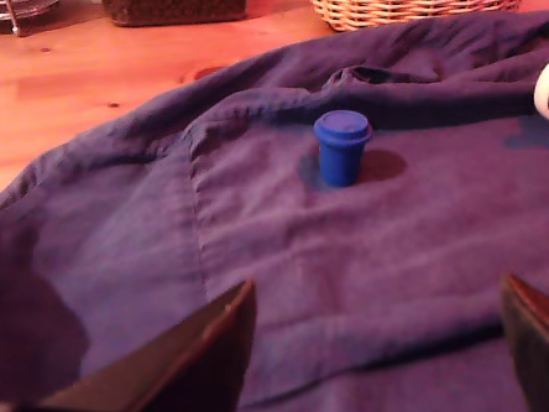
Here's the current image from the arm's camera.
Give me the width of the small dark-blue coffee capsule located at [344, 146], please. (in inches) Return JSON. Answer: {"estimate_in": 1.1}
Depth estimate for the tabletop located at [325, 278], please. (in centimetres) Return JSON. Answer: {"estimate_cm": 28.3}
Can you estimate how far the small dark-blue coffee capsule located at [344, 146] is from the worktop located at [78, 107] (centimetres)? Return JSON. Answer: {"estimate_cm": 23.1}
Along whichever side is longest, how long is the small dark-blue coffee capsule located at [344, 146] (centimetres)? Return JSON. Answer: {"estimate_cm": 4.7}
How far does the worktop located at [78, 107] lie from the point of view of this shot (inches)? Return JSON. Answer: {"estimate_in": 17.0}
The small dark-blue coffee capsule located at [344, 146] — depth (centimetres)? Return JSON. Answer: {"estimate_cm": 33.4}
